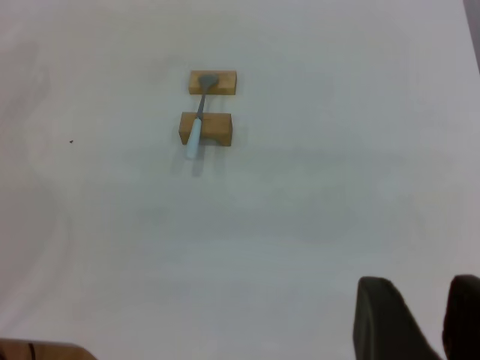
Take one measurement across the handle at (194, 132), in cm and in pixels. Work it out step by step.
True span ≈ 5.2 cm
Opposite edges: (190, 159), (197, 117)
Span in the image = √((197 − 190)² + (159 − 117)²) = 43 px
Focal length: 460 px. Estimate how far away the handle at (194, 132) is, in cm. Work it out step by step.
Distance = focal length × true span / span in the image = 460 × 5.2 / 43 = 55.6 cm
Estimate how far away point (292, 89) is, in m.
0.594
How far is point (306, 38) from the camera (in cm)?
63.5
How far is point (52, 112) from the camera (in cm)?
59.8
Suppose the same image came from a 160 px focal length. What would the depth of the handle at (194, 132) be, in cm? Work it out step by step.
Distance = focal length × true span / span in the image = 160 × 5.2 / 43 = 19.3 cm
